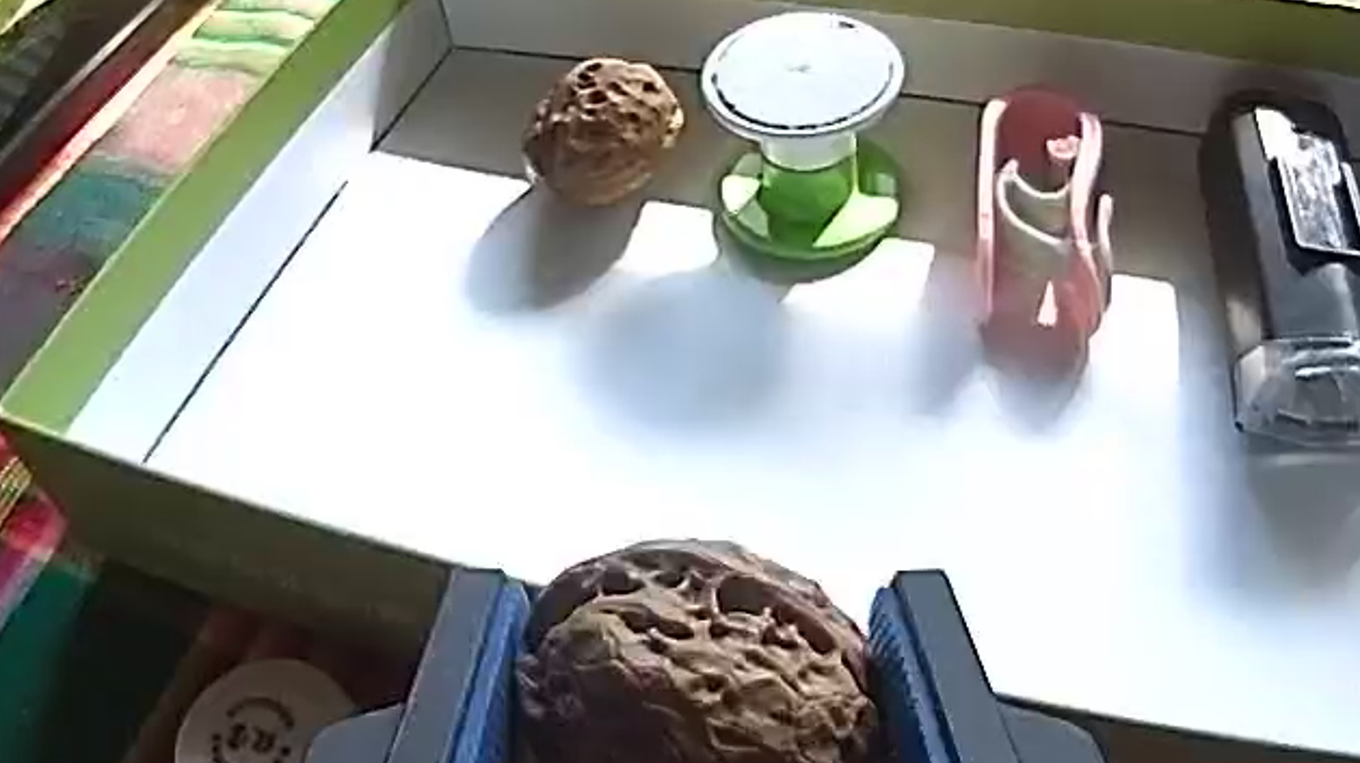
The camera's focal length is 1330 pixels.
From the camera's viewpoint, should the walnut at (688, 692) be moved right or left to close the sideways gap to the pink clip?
Right.
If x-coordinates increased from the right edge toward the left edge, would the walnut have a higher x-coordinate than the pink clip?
Yes.
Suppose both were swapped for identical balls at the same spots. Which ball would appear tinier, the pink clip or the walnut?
The pink clip.
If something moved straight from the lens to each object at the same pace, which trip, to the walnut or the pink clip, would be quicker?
The walnut.
